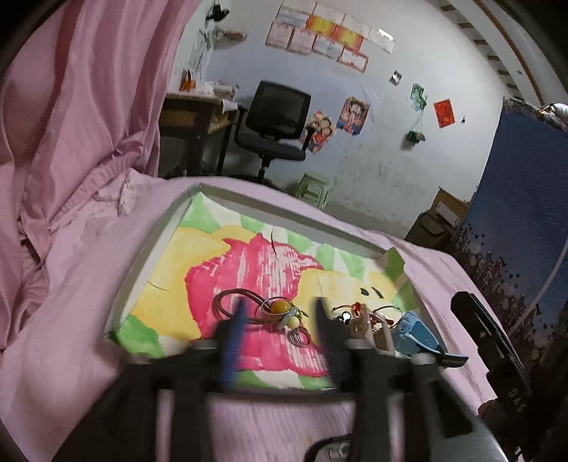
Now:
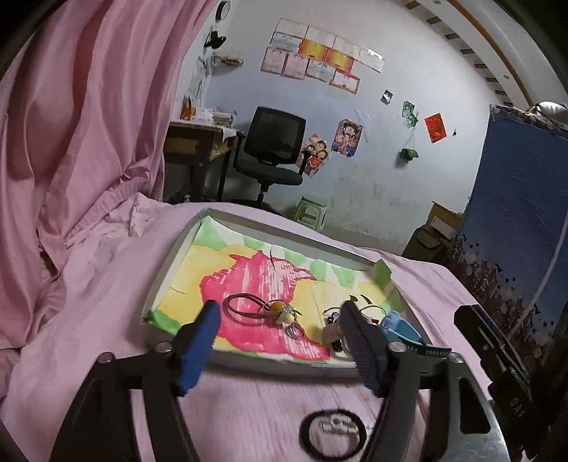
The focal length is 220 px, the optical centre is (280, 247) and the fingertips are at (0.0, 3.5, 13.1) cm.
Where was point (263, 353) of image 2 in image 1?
[262, 372]
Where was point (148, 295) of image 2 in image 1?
[117, 297]
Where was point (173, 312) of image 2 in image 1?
[150, 316]
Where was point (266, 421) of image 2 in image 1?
[264, 455]
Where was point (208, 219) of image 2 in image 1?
[200, 196]
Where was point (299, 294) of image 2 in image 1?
[304, 288]
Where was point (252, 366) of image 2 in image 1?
[247, 388]
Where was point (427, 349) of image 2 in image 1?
[444, 358]
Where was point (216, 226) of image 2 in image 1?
[209, 204]
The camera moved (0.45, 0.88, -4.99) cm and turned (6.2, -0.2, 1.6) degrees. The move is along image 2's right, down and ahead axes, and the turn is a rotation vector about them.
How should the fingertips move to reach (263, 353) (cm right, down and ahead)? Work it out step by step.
Same point in image 1: (262, 372)
Lens distortion: large, but it mostly cancels out here
Corrected for the turn = (262, 372) rotated by (-6.2, 0.2, -1.6) degrees = (266, 406)
Disparity in y = 406 - 353 = 53 px
Pixels from centre = 406 - 247 = 159 px
Depth = (focal length * move down - pixels from centre * move ahead) / disparity = (220 * 0.88 - 159 * (-4.99)) / 53 = (193.6 - (-793.41)) / 53 = 987.01 / 53 = 18.6 cm
Right of the camera: about -1.6 cm
Down from the camera: about 9.8 cm
From the fingertips = (right, down, depth) - fingertips = (-1.6, 9.8, 18.6) - (0.0, 3.5, 13.1) = (-1.6, 6.3, 5.5) cm
If I closed now, would that point be between the fingertips? no
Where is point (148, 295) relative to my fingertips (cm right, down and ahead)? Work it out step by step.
Same point in image 1: (117, 297)
Lens distortion: too large to triangulate
Depth by eye: about 15.4 cm
Right of the camera: about -10.9 cm
Down from the camera: about 3.9 cm
From the fingertips = (right, down, depth) - fingertips = (-10.9, 3.9, 15.4) - (0.0, 3.5, 13.1) = (-10.9, 0.4, 2.3) cm
If I closed now, would that point be between the fingertips? no
